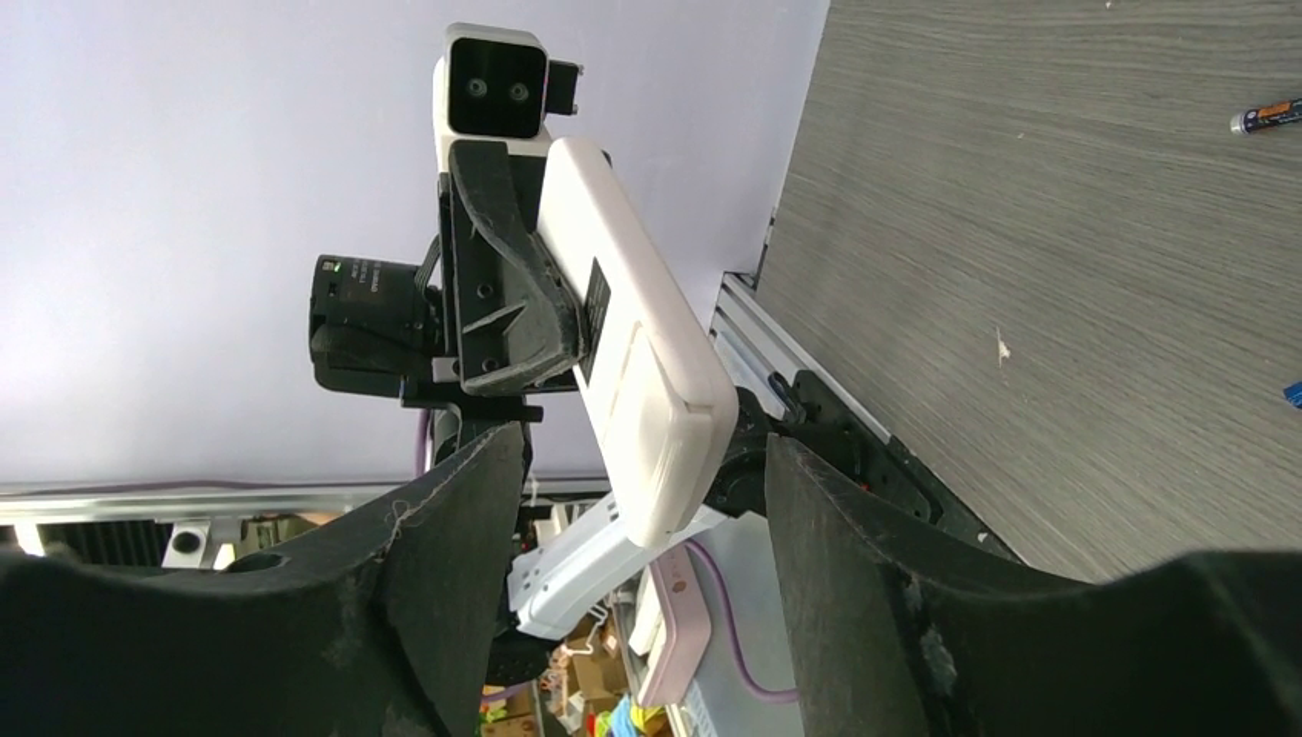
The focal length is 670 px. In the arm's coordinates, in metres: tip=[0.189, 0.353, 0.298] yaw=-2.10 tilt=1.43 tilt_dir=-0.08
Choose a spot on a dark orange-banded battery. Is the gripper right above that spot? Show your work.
Dark orange-banded battery: pixel (1259, 123)
Where the gripper would land: (658, 446)
Error right in the image ≈ -0.011 m, ignoring height (the point only appears right of the landing spot because of the viewpoint)
Error up in the image ≈ 0.144 m
Image right, in the arm's axes = (cos(yaw), sin(yaw)) = (cos(-2.10), sin(-2.10)) = (-0.505, -0.863)
Image up, in the arm's axes = (-sin(yaw), cos(yaw)) = (0.863, -0.505)
Move = error right · image right + error up · image up = -0.011 · (-0.505, -0.863) + 0.144 · (0.863, -0.505) = (0.130, -0.063) m
Target = tip + move = (0.189, 0.353) + (0.130, -0.063) = (0.319, 0.290) m
Distance to move = √(0.130² + (-0.063)²) = 0.144 m
Lined up (within 0.02 m)? 0.144 ≥ 0.02, so no
